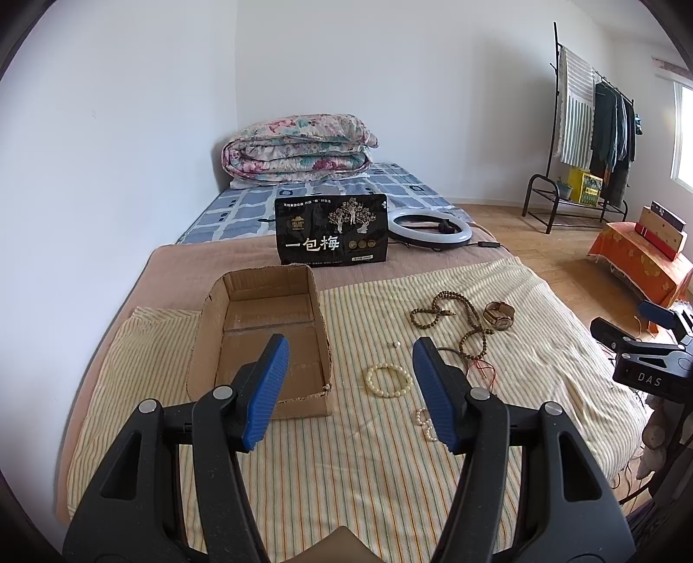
Which lies at a shorter distance from the camera: the spot at pixel (x=206, y=198) or the spot at pixel (x=523, y=183)? Answer in JSON.
Answer:
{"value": "spot at pixel (x=206, y=198)"}
Distance of the spot at pixel (x=234, y=131) relative to the spot at pixel (x=523, y=183) (centimetres)? Answer in JSON.
Answer:
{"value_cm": 228}
hey which is further back, the spot at pixel (x=481, y=247) or the spot at pixel (x=234, y=131)
Answer in JSON.
Answer:
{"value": "spot at pixel (x=234, y=131)"}
What is the depth value of the spot at pixel (x=225, y=406) (centimetres)? Answer in JSON.
Answer:
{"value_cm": 7}
What's the 3D distance the spot at pixel (x=481, y=247) to the spot at pixel (x=206, y=198) (centimetres)? Answer in JSON.
Answer:
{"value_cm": 107}
From the camera's point of view, which is nearer: the spot at pixel (x=446, y=77) or the spot at pixel (x=160, y=167)? Answer in JSON.
Answer:
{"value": "spot at pixel (x=160, y=167)"}
